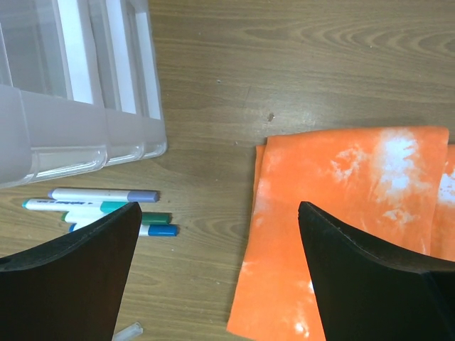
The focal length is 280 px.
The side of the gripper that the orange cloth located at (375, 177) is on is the right.
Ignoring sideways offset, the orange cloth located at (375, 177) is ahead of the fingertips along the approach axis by 8 cm.
